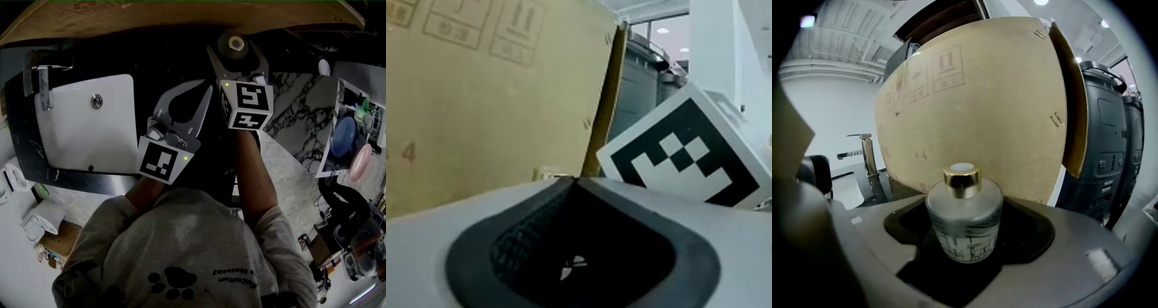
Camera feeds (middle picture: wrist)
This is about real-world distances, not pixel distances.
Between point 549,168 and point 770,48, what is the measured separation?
577.2 centimetres

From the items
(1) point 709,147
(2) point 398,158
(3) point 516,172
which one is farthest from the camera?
(3) point 516,172

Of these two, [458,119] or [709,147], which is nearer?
[709,147]

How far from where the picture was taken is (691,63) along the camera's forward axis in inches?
39.80

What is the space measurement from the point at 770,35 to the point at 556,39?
4.77 meters

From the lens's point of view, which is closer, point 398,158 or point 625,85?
point 398,158

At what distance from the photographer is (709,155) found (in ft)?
0.31

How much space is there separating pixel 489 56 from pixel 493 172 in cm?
11.8

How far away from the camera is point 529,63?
0.683 feet

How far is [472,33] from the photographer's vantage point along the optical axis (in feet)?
0.52

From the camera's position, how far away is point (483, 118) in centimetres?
19.9

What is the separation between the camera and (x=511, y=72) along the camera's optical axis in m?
0.20

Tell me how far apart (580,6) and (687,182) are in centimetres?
22.6

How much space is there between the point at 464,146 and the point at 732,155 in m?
0.20

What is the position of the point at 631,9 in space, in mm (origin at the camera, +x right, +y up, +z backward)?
(1607, 4067, -5459)

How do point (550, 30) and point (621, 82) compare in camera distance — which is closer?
point (550, 30)

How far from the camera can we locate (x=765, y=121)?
14.850 feet

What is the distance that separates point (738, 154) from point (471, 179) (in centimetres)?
21.5

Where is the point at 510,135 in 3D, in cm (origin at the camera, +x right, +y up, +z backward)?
(-7.0, 1.6, -22.7)

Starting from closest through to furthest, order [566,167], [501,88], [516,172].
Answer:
[501,88] < [516,172] < [566,167]

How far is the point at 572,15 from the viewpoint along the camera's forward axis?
8.67 inches

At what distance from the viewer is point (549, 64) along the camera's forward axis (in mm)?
225

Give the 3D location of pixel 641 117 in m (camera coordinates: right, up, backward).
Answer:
(0.261, 0.145, -0.919)
